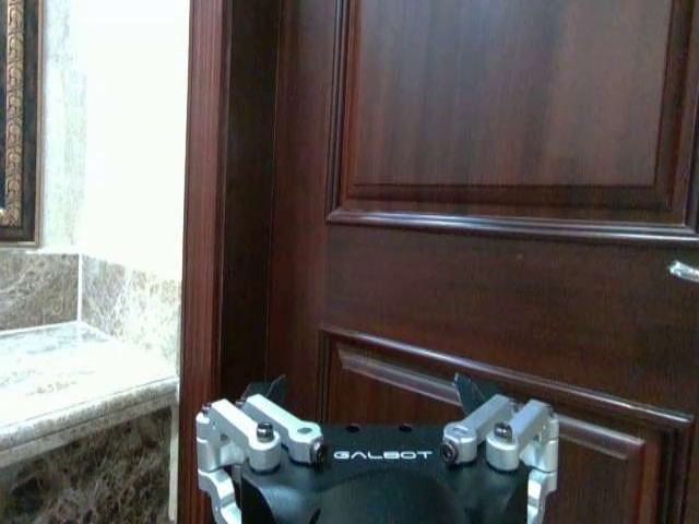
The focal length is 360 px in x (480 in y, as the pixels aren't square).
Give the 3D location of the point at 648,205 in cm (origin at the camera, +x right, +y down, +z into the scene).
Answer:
(29.5, -4.6, 35.5)

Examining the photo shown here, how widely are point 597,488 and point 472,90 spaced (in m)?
0.37

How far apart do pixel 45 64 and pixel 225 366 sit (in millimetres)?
583

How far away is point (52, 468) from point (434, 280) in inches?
20.68

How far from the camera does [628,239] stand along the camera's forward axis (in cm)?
36.3

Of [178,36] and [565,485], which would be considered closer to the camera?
[565,485]

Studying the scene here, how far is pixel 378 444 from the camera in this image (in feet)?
0.44

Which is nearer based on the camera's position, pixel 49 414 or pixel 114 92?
pixel 49 414

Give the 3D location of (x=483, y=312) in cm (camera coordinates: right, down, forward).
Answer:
(16.0, 4.2, 43.8)

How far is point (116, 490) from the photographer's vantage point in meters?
0.53

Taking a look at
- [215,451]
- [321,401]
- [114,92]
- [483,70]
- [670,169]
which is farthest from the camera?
[114,92]

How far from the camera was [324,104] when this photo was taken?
55.7cm

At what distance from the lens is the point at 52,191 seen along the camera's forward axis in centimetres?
71.5

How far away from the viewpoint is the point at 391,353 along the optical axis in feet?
1.64

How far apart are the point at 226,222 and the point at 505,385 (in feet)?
1.38

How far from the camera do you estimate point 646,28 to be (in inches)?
13.97

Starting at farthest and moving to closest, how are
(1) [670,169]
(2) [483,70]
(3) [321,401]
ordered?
(3) [321,401], (2) [483,70], (1) [670,169]

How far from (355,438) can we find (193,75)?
53.6 cm

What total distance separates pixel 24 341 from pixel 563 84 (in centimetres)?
88.5

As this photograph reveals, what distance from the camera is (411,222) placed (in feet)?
1.59

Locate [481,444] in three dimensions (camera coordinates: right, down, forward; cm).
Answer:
(5.0, 5.2, 13.8)

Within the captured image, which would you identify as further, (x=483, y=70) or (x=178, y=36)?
(x=178, y=36)

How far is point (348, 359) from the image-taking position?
53.9 centimetres
